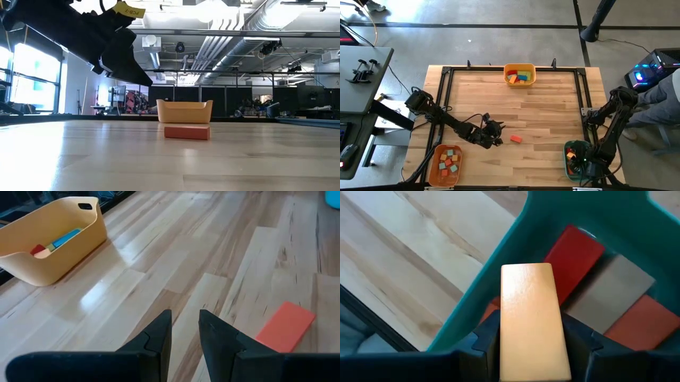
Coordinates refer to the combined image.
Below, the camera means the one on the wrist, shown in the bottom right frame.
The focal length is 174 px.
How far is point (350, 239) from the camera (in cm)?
19.1
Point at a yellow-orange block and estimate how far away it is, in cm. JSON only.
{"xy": [532, 321], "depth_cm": 8.0}
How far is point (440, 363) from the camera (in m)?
0.036
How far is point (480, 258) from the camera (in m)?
0.166
